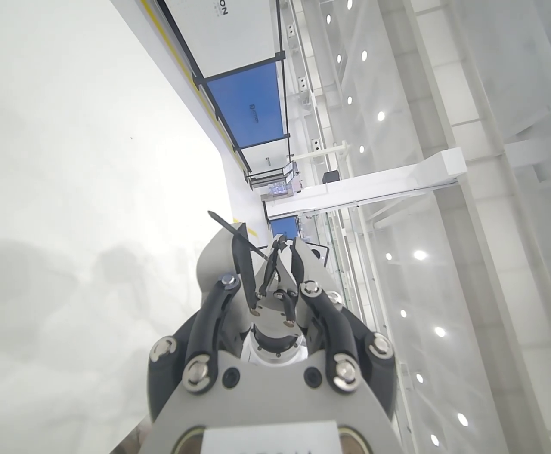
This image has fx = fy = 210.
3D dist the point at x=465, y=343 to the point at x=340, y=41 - 7.65 meters
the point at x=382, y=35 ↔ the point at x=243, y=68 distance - 4.04 meters
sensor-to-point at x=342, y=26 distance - 4.71 meters
